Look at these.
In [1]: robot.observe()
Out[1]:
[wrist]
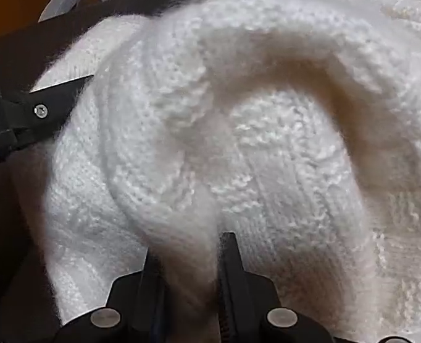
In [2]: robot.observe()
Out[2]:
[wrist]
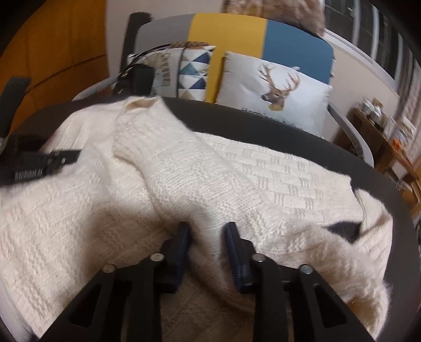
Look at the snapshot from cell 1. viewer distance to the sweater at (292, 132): 102 millimeters.
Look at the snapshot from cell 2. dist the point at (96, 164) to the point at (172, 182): 87 millimeters.
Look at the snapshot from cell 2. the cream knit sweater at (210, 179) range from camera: 130 millimeters.
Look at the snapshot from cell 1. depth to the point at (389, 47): 87 millimeters.
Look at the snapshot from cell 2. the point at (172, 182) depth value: 127 millimeters.
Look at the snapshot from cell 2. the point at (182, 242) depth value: 89 millimeters.
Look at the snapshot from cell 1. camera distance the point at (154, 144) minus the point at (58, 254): -33 millimeters.
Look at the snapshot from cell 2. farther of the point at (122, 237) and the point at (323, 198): The point at (323, 198).
